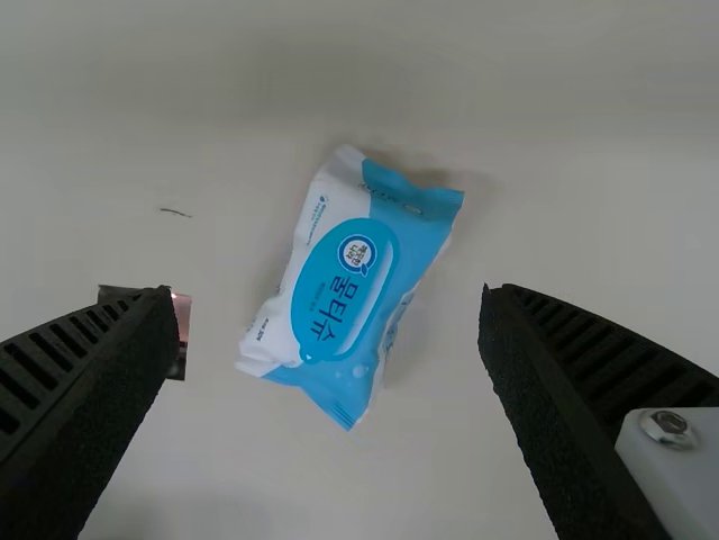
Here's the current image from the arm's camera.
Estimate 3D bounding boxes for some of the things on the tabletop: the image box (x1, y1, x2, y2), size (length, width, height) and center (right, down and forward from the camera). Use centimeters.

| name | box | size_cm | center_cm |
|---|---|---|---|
| blue wet wipe pack | [236, 145, 463, 430] | [14.5, 8.0, 4.8] | [-0.7, 0.8, 25.9] |

